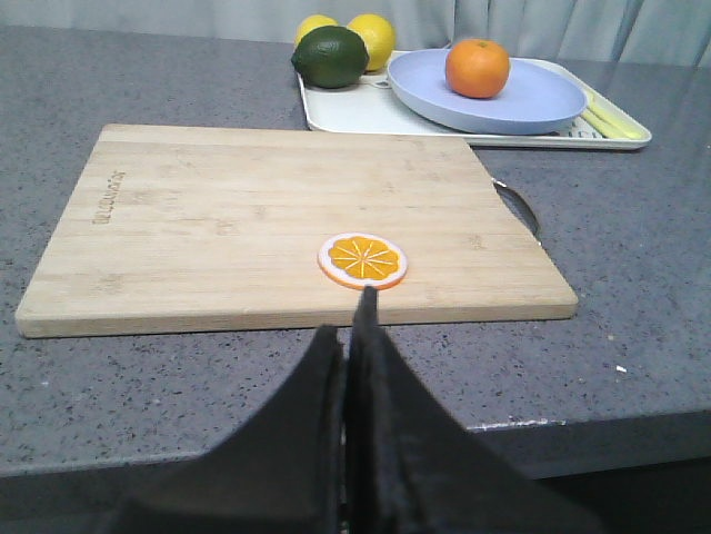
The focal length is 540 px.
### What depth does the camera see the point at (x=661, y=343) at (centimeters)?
34.7

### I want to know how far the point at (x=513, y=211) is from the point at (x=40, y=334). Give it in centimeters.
34.8

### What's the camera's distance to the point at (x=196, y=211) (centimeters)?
38.2

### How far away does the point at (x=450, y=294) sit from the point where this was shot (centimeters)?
34.0

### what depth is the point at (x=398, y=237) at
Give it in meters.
0.383

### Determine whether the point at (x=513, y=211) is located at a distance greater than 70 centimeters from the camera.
no

